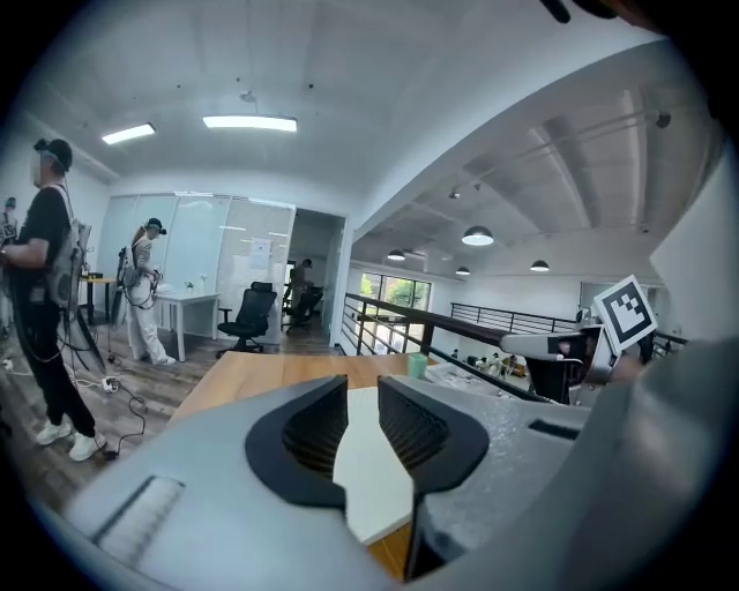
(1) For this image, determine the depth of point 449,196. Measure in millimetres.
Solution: Around 2631 millimetres.
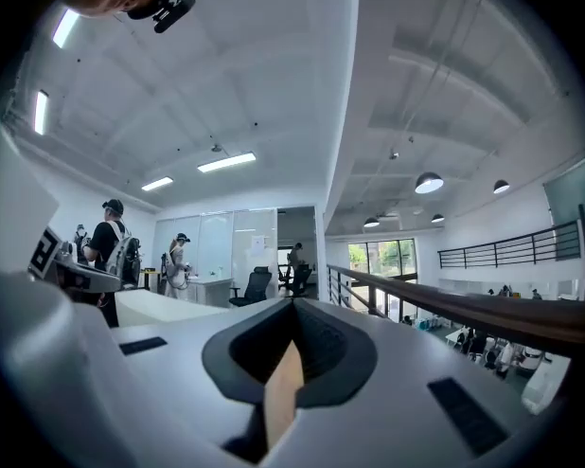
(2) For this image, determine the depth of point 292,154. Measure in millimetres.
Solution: Around 3190 millimetres.
